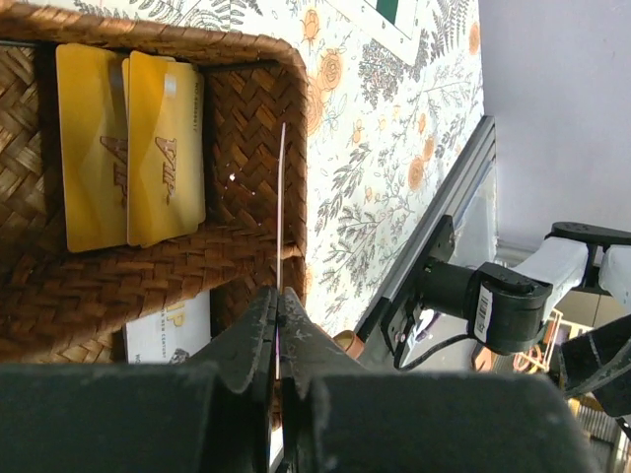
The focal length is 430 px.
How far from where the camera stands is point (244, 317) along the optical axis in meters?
0.109

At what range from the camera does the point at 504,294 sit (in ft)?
1.518

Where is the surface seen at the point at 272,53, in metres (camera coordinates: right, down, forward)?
(-0.018, -0.075, 0.174)

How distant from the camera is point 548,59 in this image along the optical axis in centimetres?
59.2

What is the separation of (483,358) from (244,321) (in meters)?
0.880

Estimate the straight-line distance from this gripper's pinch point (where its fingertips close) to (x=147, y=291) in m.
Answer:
0.050

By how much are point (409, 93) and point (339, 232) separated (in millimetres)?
173

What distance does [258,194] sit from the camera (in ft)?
0.729

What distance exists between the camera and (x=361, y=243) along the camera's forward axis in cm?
42.5

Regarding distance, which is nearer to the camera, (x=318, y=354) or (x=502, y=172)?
(x=318, y=354)

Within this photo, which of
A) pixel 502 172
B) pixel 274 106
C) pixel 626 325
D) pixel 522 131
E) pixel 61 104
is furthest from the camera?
pixel 502 172

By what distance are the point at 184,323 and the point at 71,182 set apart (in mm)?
103

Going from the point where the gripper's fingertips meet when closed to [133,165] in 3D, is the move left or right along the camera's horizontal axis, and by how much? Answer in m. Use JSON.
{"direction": "left", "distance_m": 0.067}

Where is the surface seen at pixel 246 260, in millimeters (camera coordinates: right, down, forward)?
(-32, 11, 191)

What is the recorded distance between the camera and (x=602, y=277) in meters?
0.555

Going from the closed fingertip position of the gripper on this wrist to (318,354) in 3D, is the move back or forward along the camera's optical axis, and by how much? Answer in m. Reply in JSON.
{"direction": "back", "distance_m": 0.063}

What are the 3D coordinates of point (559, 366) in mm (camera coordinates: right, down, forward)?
(179, 96, 325)

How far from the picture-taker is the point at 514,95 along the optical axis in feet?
2.129

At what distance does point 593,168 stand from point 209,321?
657 millimetres

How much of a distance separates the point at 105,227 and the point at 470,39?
0.531m

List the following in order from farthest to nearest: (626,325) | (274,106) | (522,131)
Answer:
1. (522,131)
2. (626,325)
3. (274,106)

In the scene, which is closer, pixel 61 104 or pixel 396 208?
pixel 61 104

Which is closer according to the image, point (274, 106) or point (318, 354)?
point (318, 354)

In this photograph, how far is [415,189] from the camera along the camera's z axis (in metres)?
0.507

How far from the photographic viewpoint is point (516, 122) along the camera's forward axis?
0.681 m

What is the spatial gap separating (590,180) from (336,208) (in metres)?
0.516

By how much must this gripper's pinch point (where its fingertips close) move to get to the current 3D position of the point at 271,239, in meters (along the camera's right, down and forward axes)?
(-0.009, -0.019, 0.067)
